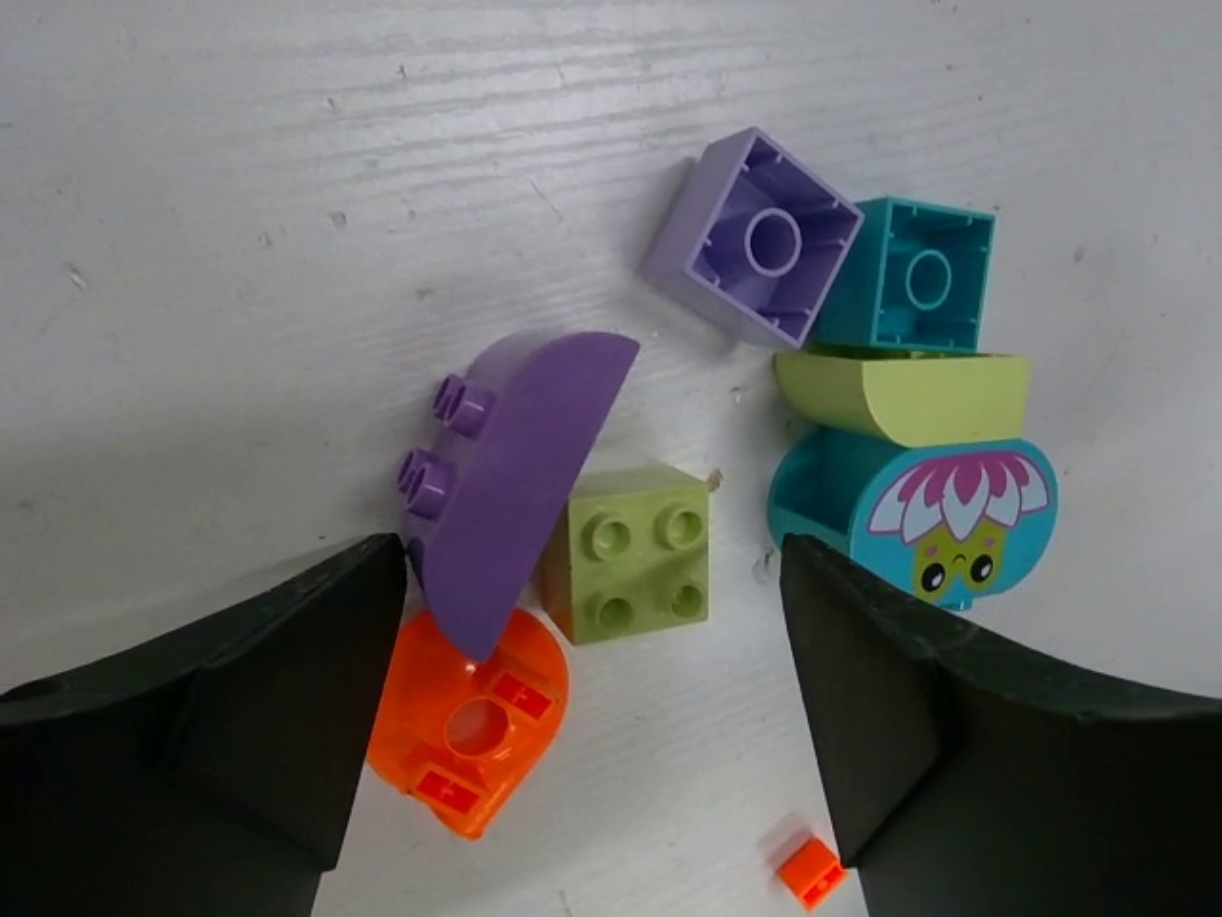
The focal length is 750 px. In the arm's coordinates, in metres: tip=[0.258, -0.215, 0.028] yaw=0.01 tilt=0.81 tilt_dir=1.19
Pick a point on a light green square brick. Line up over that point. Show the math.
Light green square brick: at (625, 558)
Going straight down, the gripper lands at: (586, 550)
Error right in the picture ~ 0.008 m
Error up in the picture ~ -0.003 m
Picture right, in the arm's axes = (cos(yaw), sin(yaw)) = (cos(0.01), sin(0.01)) = (1.000, 0.010)
Picture up, in the arm's axes = (-sin(yaw), cos(yaw)) = (-0.010, 1.000)
Move = error right * picture right + error up * picture up = 0.008 * (1.000, 0.010) + (-0.003) * (-0.010, 1.000) = (0.008, -0.003) m
Goal = tip + move = (0.258, -0.215) + (0.008, -0.003) = (0.266, -0.218) m
Distance to move = sqrt(0.008**2 + (-0.003)**2) = 0.009 m
Lined up already (within 0.02 m)? 0.009 < 0.02, so yes
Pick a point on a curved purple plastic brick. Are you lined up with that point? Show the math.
Curved purple plastic brick: at (524, 415)
Going straight down, the gripper lands at: (586, 550)
Error right in the picture ~ -0.017 m
Error up in the picture ~ 0.029 m
Picture right, in the arm's axes = (cos(yaw), sin(yaw)) = (cos(0.01), sin(0.01)) = (1.000, 0.010)
Picture up, in the arm's axes = (-sin(yaw), cos(yaw)) = (-0.010, 1.000)
Move = error right * picture right + error up * picture up = -0.017 * (1.000, 0.010) + 0.029 * (-0.010, 1.000) = (-0.017, 0.029) m
Goal = tip + move = (0.258, -0.215) + (-0.017, 0.029) = (0.241, -0.186) m
Distance to move = sqrt((-0.017)**2 + 0.029**2) = 0.034 m
Lined up (within 0.02 m)? 0.034 >= 0.02, so no
